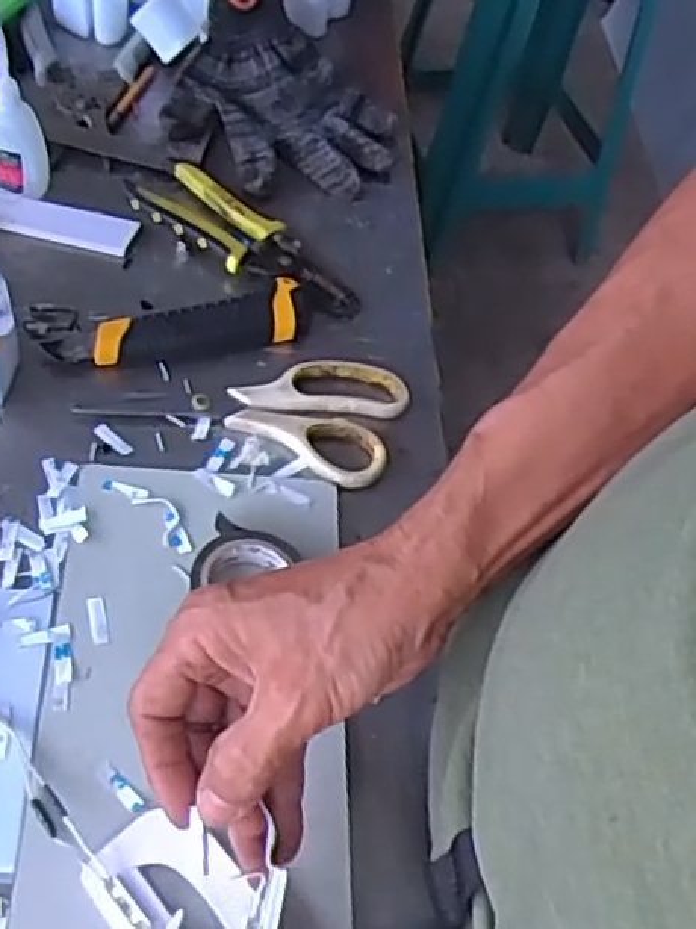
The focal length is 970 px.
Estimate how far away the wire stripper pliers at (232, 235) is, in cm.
63.7
